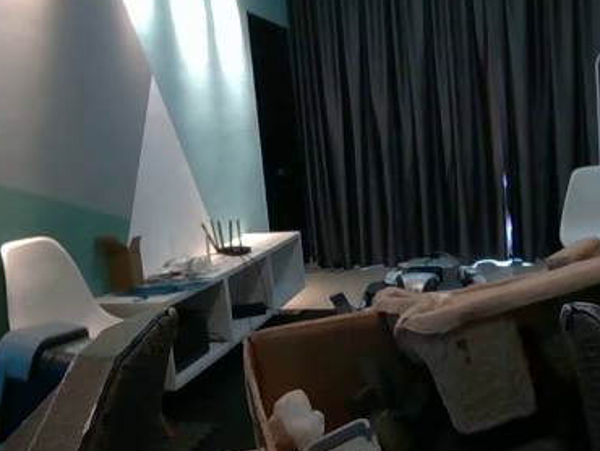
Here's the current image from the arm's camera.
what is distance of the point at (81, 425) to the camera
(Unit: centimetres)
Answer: approximately 7.6 cm
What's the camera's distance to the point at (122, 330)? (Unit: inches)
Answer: approximately 3.9 in
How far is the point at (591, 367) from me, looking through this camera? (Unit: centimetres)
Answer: approximately 10.2 cm
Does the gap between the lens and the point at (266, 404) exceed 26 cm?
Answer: yes
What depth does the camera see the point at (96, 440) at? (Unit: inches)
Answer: approximately 3.0 in
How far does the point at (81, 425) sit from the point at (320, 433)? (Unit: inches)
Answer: approximately 17.3 in
